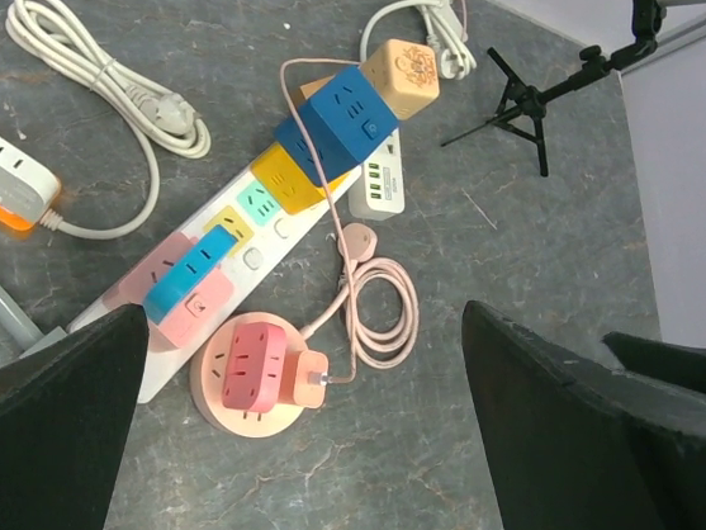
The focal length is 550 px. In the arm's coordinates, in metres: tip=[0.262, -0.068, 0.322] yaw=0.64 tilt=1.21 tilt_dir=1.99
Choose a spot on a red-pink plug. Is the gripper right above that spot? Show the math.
Red-pink plug: at (257, 346)
Where the gripper would land: (98, 365)
Offset right in the picture ≈ 0.096 m
Offset up in the picture ≈ 0.012 m
Picture right, in the arm's axes = (cos(yaw), sin(yaw)) = (cos(0.64), sin(0.64)) = (0.802, 0.597)
Picture up, in the arm's axes = (-sin(yaw), cos(yaw)) = (-0.597, 0.802)
Move = offset right × picture right + offset up × picture up = 0.096 × (0.802, 0.597) + 0.012 × (-0.597, 0.802) = (0.070, 0.067) m
New position = tip + move = (0.262, -0.068) + (0.070, 0.067) = (0.332, -0.001) m
Distance to move = √(0.070² + 0.067²) = 0.097 m
Lined up (within 0.02 m)? 0.097 ≥ 0.02, so no
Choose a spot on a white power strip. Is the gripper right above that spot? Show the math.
White power strip: at (275, 236)
Where the gripper would land: (98, 365)
Offset right in the picture ≈ 0.133 m
Offset up in the picture ≈ 0.112 m
Picture right, in the arm's axes = (cos(yaw), sin(yaw)) = (cos(0.64), sin(0.64)) = (0.802, 0.597)
Picture up, in the arm's axes = (-sin(yaw), cos(yaw)) = (-0.597, 0.802)
Move = offset right × picture right + offset up × picture up = 0.133 × (0.802, 0.597) + 0.112 × (-0.597, 0.802) = (0.040, 0.169) m
New position = tip + move = (0.262, -0.068) + (0.040, 0.169) = (0.302, 0.101) m
Distance to move = √(0.040² + 0.169²) = 0.174 m
Lined up (within 0.02 m)? 0.174 ≥ 0.02, so no
